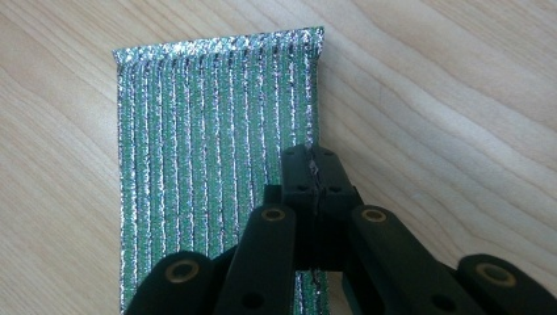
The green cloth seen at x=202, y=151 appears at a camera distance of 11 centimetres.
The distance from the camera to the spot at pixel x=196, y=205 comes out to 11 centimetres.
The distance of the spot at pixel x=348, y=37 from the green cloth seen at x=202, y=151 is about 8 centimetres.
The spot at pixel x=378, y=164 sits 12 centimetres from the camera.
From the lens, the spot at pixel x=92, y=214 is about 14 centimetres away.
